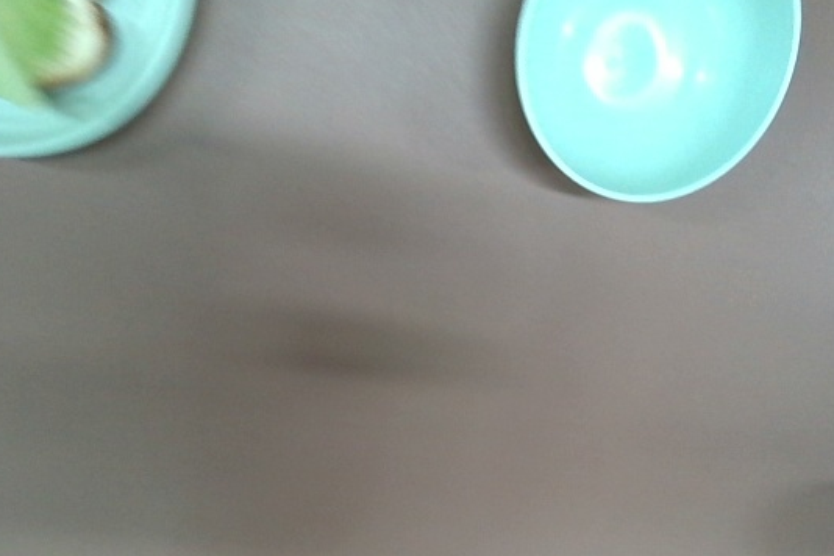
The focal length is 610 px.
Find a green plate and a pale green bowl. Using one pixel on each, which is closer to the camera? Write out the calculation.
Green plate: at (152, 13), depth ≈ 28.4 cm
Pale green bowl: at (652, 81), depth ≈ 32.2 cm
Comparison: 28.4 < 32.2
Closer: green plate
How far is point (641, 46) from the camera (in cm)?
31.5
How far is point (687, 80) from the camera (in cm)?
31.8
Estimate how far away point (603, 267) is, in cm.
37.5
